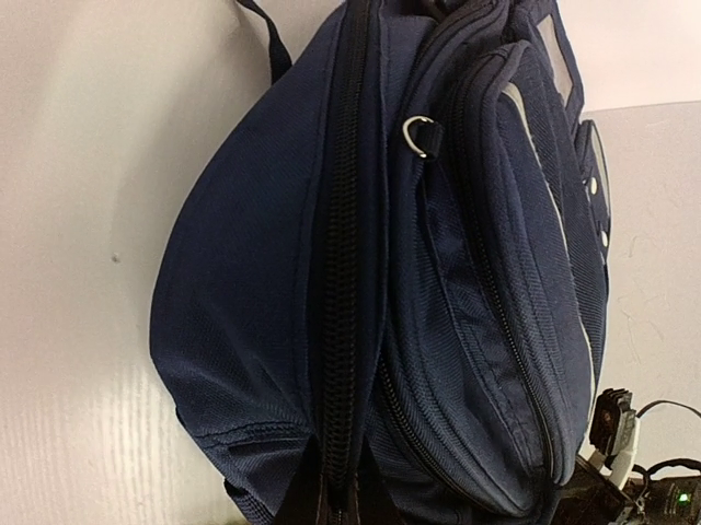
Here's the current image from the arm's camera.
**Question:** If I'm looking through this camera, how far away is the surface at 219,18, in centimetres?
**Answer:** 16.1 cm

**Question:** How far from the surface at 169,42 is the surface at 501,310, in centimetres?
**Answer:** 18.0 cm

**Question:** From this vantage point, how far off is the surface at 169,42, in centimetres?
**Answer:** 14.5 cm

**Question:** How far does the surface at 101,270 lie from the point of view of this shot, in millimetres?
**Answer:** 132 mm

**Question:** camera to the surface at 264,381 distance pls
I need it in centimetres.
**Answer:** 10.1 cm

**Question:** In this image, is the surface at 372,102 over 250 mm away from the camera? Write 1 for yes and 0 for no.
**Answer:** 0

